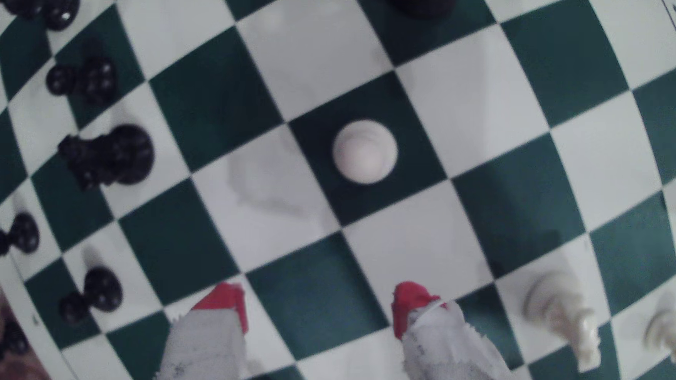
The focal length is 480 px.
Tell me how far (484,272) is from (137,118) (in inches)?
4.91

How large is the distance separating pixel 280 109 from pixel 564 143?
0.089 meters

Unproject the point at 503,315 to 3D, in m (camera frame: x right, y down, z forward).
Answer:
(0.054, 0.041, 0.144)

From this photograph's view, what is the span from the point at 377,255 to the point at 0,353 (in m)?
0.183

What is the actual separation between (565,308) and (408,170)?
0.063 meters

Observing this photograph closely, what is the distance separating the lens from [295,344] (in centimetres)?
15.3

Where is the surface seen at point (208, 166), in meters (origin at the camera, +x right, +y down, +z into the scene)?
(-0.041, -0.008, 0.146)

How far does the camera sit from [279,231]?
0.147 metres

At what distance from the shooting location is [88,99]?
0.459 feet

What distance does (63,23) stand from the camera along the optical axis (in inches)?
5.47

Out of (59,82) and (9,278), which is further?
(9,278)

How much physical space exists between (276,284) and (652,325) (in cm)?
14.2

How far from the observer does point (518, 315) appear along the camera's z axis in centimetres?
14.4

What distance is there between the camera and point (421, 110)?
0.450 ft

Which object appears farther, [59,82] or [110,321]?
[110,321]

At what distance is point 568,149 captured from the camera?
0.439ft

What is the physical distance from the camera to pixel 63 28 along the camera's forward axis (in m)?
0.141

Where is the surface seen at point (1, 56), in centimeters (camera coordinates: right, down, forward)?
(-15.4, -6.2, 14.9)

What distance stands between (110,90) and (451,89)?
0.112 m

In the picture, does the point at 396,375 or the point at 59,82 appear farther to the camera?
the point at 396,375

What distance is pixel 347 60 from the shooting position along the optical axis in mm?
137
